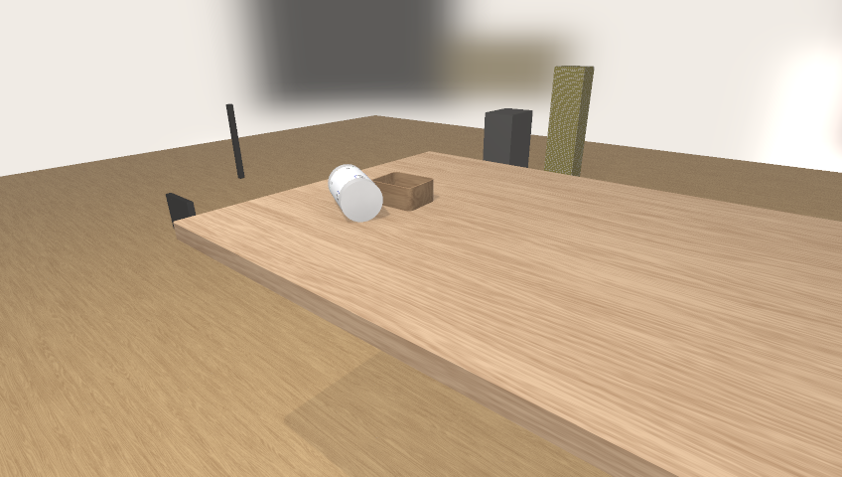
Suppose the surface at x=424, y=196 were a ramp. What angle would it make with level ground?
90 deg
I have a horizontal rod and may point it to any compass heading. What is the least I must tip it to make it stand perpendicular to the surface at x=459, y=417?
90 deg
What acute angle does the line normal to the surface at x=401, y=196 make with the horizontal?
0 deg
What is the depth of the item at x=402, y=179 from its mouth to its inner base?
3.3 centimetres
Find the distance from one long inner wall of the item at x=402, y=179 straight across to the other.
6.1 centimetres
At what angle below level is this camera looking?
23 deg
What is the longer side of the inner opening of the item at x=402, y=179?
7.5 centimetres
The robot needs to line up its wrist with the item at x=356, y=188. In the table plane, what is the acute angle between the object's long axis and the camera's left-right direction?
69 deg
